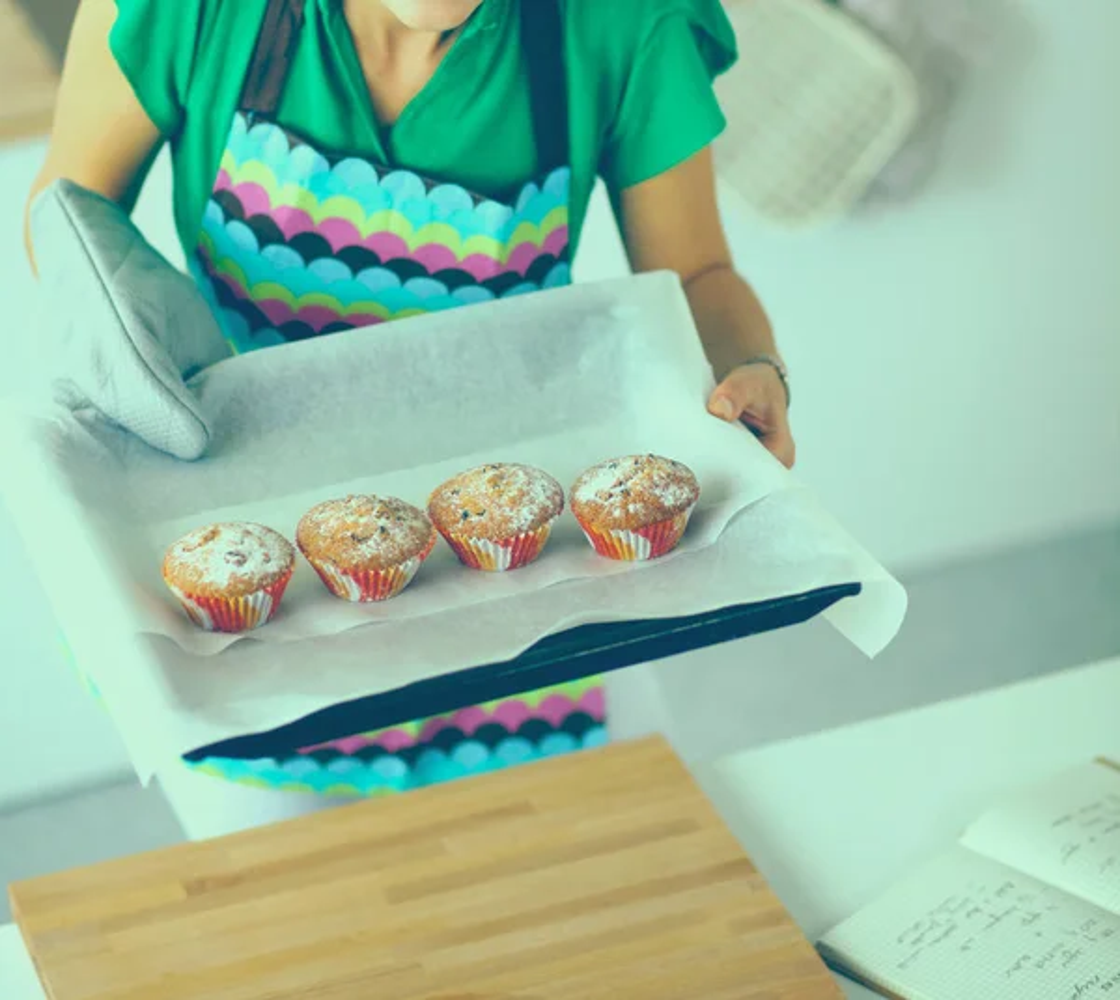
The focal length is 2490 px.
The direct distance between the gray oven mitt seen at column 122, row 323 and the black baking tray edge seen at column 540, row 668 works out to 0.31 meters.
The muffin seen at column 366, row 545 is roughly 0.08 meters across.
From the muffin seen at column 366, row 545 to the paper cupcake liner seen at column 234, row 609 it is 0.08 meters.
